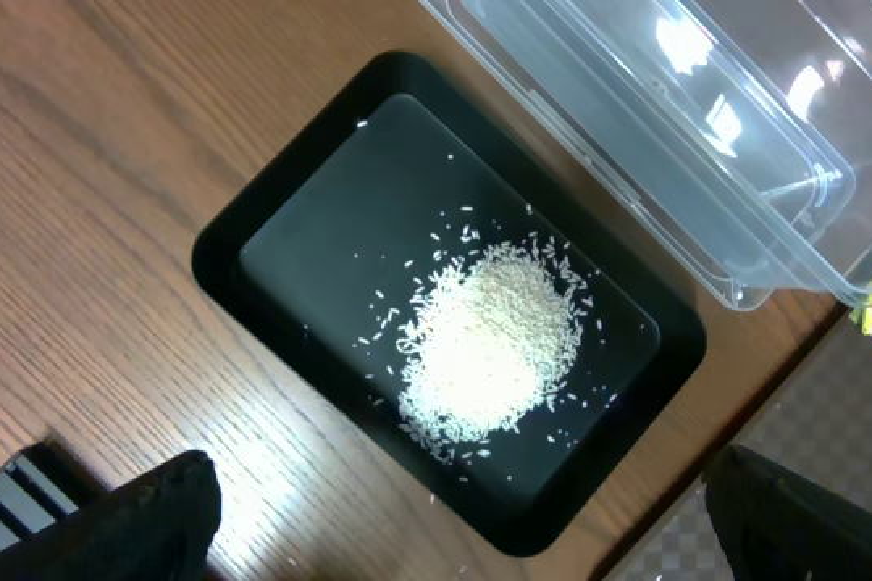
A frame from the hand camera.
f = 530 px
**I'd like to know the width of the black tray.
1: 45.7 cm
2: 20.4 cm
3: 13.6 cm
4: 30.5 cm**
2: 20.4 cm

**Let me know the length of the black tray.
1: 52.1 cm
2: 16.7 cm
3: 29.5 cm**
3: 29.5 cm

